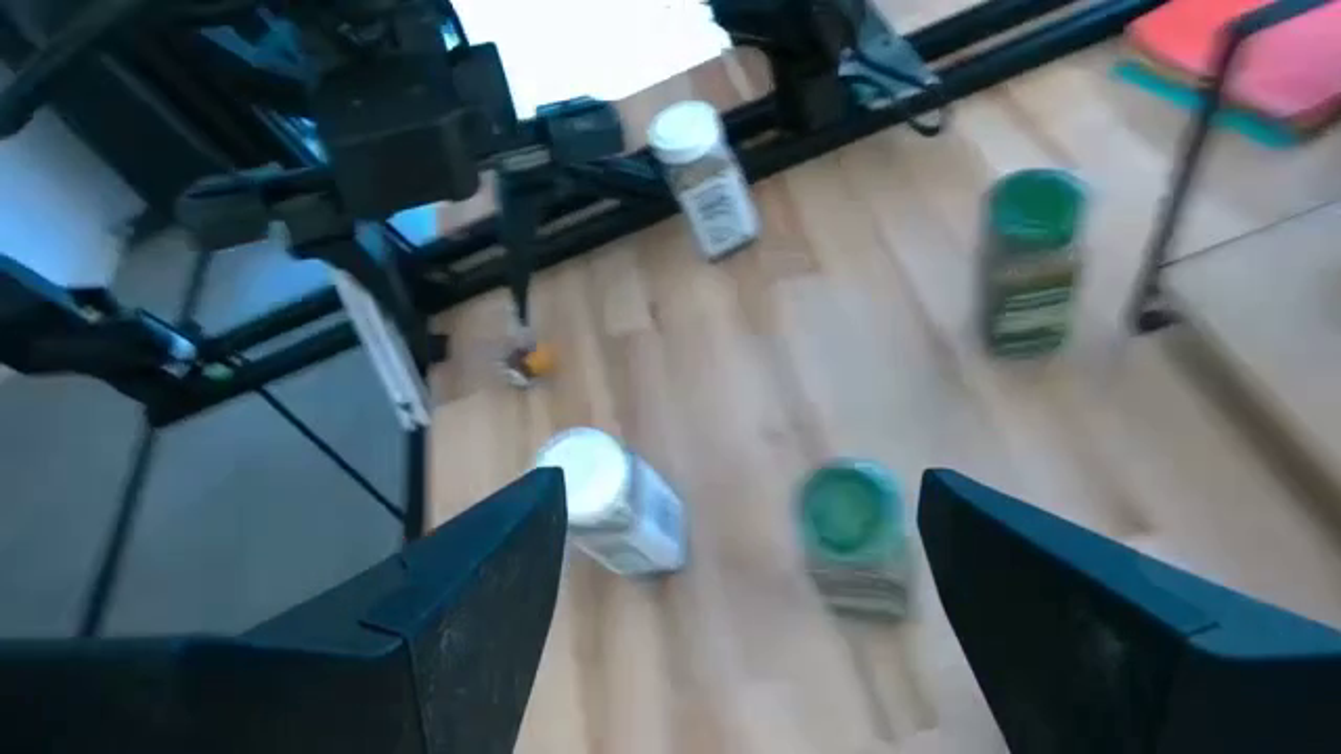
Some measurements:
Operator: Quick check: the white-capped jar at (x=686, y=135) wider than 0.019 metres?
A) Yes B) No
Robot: A) Yes
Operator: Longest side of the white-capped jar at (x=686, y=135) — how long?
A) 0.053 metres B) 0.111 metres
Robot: B) 0.111 metres
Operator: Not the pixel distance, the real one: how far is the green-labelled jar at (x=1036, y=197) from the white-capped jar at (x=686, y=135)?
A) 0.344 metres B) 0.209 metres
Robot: B) 0.209 metres
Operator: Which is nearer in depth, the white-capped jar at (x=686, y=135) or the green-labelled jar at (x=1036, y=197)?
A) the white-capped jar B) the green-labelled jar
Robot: B) the green-labelled jar
